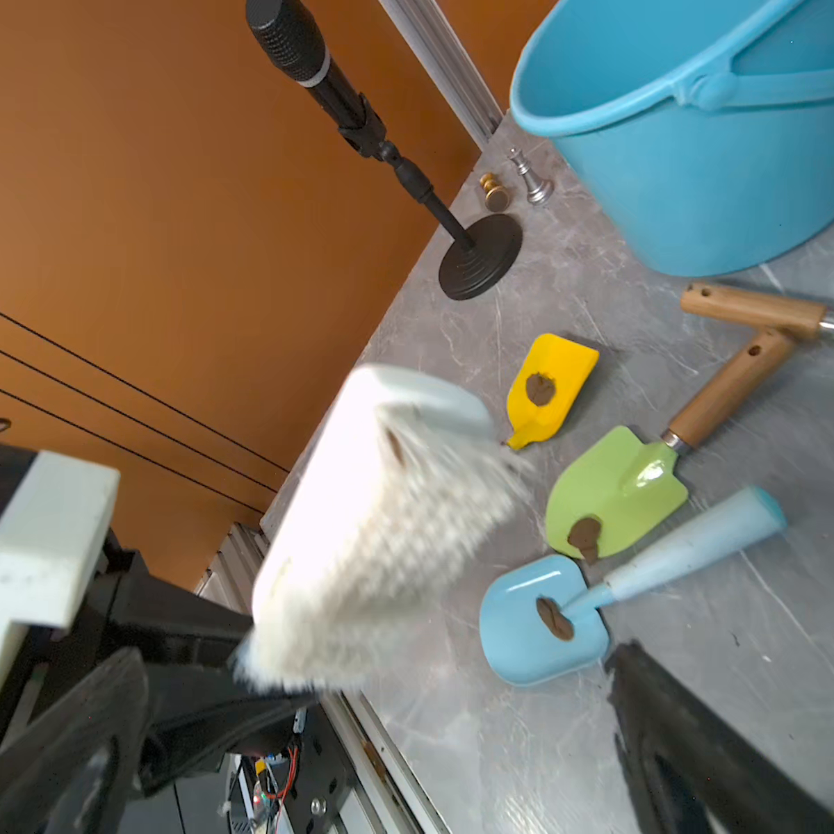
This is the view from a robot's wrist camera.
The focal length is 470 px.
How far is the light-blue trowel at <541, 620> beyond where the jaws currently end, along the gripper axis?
Around 6.8 inches.

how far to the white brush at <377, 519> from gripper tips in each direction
Left 0.0 inches; up 1.2 inches; forward 0.3 inches.

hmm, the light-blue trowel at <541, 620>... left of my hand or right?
Right.

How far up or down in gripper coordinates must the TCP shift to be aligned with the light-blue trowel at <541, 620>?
Down 7.3 inches.

